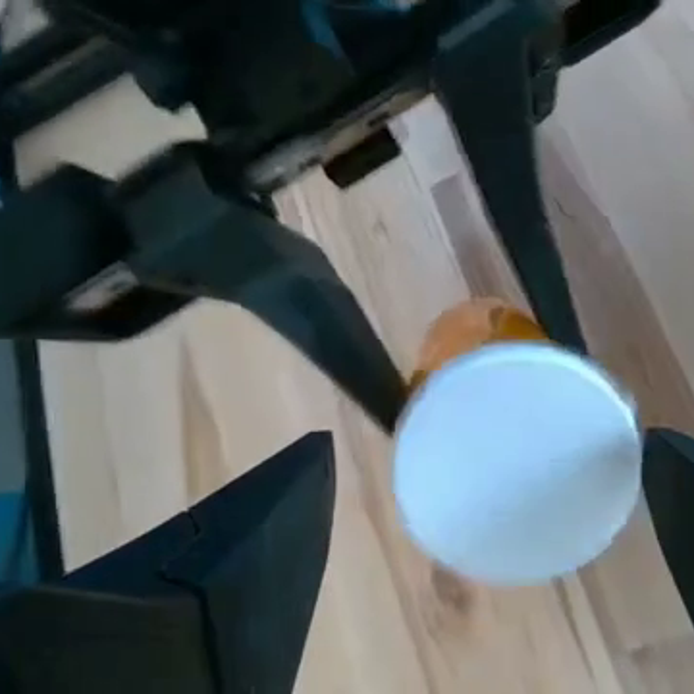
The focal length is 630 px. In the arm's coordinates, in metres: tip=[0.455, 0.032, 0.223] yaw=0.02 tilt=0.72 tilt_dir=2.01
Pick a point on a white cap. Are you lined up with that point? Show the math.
White cap: pixel (517, 434)
Spot straight below the gripper: (499, 457)
Gap right in the picture ~ 0.005 m
Gap up in the picture ~ 0.003 m
Picture right, in the arm's axes = (cos(yaw), sin(yaw)) = (cos(0.02), sin(0.02)) = (1.000, 0.020)
Picture up, in the arm's axes = (-sin(yaw), cos(yaw)) = (-0.020, 1.000)
Move = gap right * picture right + gap up * picture up = 0.005 * (1.000, 0.020) + 0.003 * (-0.020, 1.000) = (0.005, 0.003) m
Goal = tip + move = (0.455, 0.032) + (0.005, 0.003) = (0.460, 0.035) m
Length of the move = sqrt(0.005**2 + 0.003**2) = 0.006 m
Lined up (within 0.02 m)? 0.006 < 0.02, so yes
